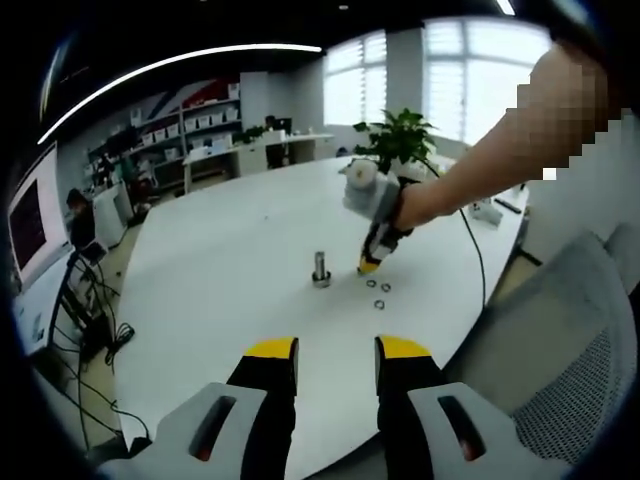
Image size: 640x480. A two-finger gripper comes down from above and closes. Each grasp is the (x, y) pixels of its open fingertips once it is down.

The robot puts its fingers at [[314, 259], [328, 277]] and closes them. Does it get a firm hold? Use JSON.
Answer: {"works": true}

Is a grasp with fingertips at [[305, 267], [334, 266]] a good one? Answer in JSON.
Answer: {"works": true}

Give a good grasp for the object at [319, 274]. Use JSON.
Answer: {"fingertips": [[308, 272], [333, 266]]}

